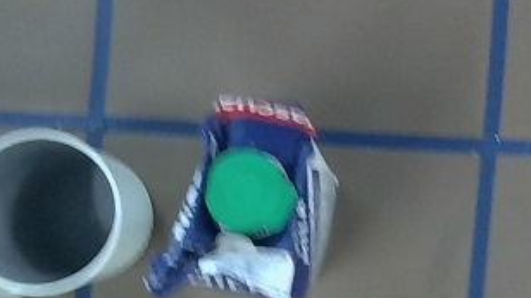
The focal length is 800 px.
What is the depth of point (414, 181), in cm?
49.0
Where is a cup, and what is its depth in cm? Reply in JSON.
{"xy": [54, 217], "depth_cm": 49.4}
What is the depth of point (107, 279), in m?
0.499
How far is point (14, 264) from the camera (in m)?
0.433
